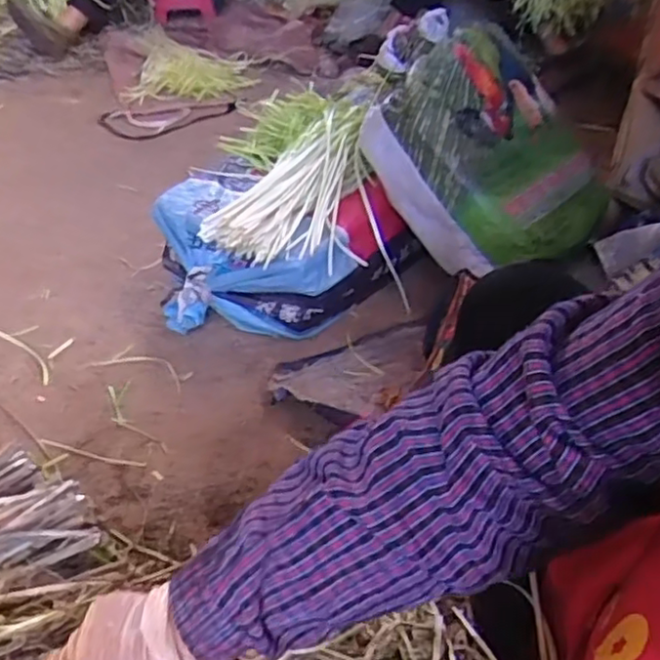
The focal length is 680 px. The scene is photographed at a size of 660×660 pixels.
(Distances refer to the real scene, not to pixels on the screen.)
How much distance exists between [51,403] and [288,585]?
77.0 cm

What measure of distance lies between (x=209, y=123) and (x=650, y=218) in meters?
1.312

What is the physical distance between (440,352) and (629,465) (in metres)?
0.640

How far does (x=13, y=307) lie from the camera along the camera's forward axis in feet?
4.169

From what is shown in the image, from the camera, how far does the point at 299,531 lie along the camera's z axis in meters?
0.407

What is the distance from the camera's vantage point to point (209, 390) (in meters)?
1.082

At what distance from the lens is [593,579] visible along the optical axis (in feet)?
1.604

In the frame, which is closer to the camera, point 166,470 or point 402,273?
point 166,470

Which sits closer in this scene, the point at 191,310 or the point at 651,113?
the point at 191,310

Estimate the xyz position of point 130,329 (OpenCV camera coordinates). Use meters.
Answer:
(-0.352, -0.001, 1.196)

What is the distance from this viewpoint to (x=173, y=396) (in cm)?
106.5

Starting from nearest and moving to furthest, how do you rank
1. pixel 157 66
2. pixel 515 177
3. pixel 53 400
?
1. pixel 53 400
2. pixel 515 177
3. pixel 157 66

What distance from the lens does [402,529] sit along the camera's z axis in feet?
1.280

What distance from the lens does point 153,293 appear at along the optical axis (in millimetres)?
1289

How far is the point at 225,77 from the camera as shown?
2.386 metres

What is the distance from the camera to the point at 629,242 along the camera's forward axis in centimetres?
127.5

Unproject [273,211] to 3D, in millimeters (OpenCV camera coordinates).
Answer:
(-92, -195, 1115)

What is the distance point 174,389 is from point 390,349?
36.3cm

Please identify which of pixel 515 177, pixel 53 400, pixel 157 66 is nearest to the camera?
pixel 53 400

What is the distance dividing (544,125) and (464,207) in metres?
0.368

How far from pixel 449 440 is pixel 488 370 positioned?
0.045 meters

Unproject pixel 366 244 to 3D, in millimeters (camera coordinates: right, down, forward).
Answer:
(66, -154, 1227)
